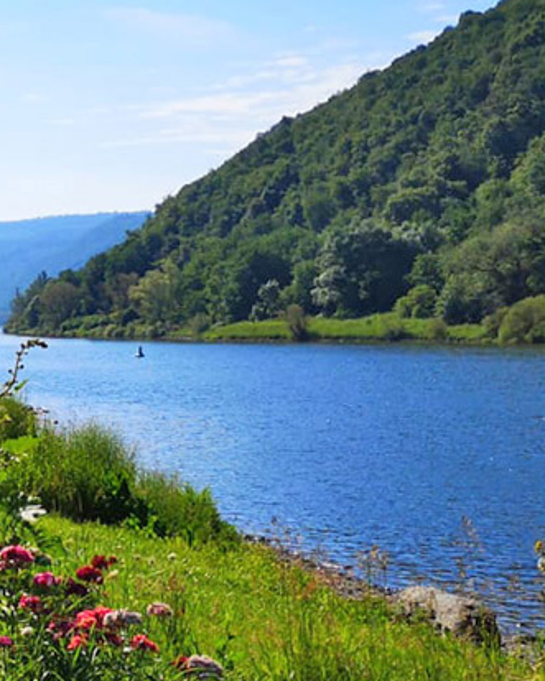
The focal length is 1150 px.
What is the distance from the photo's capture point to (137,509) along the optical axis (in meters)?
14.8

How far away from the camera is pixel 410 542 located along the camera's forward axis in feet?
64.2

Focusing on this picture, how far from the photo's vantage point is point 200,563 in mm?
12021

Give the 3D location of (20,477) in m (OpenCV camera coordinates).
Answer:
(-3.07, 1.68, 13.75)

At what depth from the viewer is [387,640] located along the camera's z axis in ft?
29.7

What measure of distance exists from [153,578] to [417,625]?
2347 mm

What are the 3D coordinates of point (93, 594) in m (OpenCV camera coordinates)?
(-1.08, 1.53, 6.81)

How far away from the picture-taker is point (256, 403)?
4855 centimetres

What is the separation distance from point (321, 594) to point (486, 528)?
33.2 ft

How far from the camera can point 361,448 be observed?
32.8 m

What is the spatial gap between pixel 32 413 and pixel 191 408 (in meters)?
27.8

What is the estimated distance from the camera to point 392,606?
11.7 metres

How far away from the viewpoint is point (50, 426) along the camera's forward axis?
17511 millimetres

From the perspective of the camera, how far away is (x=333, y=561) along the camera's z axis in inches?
693

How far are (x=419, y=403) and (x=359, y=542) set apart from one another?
27.8 m

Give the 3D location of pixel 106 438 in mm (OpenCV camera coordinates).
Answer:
(-2383, 1409, 16292)
